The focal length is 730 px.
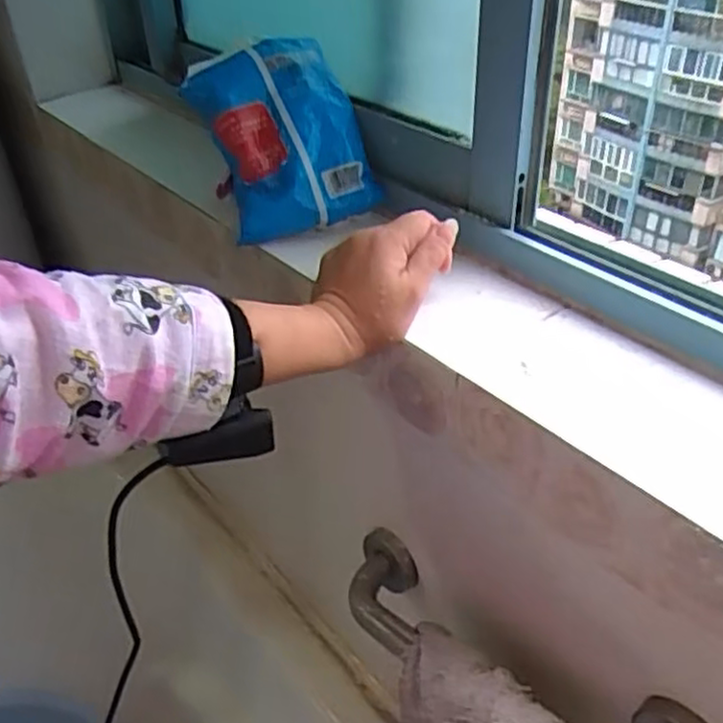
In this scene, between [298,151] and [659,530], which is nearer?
[659,530]

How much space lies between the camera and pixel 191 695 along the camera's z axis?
1.086 meters

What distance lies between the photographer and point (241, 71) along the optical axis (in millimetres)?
619

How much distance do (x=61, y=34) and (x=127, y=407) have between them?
0.844 m

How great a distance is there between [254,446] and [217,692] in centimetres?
72.4

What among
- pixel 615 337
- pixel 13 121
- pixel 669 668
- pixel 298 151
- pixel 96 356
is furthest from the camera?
pixel 13 121

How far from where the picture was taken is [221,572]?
3.367ft

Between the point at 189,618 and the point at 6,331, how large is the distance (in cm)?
85.3

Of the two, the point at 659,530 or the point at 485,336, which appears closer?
the point at 659,530

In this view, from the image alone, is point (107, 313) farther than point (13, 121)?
No

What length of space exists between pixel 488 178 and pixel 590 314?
0.146 m

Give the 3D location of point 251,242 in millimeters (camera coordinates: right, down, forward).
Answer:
(-93, -101, 613)

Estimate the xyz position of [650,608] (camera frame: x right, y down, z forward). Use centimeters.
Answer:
(16.5, 14.1, 42.0)

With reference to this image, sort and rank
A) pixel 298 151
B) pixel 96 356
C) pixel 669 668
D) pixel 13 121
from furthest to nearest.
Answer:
pixel 13 121 > pixel 298 151 > pixel 669 668 > pixel 96 356

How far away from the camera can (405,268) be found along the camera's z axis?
492mm

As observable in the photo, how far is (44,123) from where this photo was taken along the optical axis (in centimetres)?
98.9

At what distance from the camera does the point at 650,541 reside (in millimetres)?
396

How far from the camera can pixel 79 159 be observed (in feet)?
3.130

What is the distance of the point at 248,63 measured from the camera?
2.009 ft

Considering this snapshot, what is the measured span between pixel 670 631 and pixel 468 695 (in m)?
0.140

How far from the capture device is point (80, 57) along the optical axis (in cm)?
102.2

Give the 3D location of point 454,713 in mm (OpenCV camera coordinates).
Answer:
(60, 229, 478)

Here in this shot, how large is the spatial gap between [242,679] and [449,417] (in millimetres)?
654
